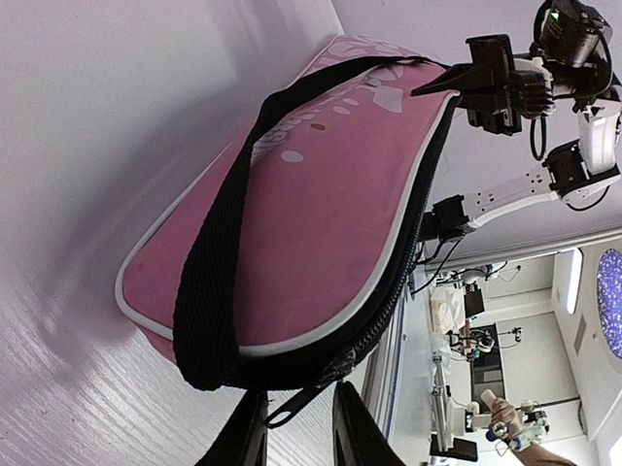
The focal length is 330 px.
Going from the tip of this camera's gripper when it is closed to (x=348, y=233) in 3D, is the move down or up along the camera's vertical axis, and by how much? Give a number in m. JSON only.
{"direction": "up", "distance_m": 0.051}

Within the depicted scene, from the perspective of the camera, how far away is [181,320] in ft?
0.279

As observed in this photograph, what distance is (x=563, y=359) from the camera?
344.0 cm

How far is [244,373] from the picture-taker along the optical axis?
8.6 centimetres

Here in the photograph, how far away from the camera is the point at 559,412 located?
120.28 inches

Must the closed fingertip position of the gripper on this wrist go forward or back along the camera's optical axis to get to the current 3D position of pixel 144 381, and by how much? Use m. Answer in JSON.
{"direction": "forward", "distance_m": 0.023}

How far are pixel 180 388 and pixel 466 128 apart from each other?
82.2 cm

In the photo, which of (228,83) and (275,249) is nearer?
(275,249)

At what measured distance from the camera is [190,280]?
0.307 ft

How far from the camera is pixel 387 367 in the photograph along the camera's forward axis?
1.327 feet

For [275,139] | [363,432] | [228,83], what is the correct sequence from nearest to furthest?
[363,432] → [275,139] → [228,83]

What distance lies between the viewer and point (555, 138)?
647mm

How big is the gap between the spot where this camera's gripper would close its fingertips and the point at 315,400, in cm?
17.0

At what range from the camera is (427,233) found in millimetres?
682

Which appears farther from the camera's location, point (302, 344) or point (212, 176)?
point (212, 176)

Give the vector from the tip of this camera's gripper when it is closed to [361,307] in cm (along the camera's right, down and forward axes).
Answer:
(1.8, -2.9, 0.3)

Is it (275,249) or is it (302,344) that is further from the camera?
(275,249)

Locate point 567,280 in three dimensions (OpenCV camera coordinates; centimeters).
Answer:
(372.9, 74.1, 357.7)

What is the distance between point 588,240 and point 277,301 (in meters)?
1.117

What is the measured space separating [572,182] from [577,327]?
4550 millimetres

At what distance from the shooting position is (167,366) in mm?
129

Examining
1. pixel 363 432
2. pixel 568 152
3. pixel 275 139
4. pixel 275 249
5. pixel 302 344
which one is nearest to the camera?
pixel 363 432

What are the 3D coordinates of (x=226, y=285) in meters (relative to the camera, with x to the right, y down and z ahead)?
(-0.022, 0.017, 0.093)

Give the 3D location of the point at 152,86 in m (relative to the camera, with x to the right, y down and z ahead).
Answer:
(-0.077, -0.073, 0.149)

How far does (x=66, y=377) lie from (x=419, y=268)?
824 mm

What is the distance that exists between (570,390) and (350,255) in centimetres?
533.0

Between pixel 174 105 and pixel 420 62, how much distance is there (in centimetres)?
29.4
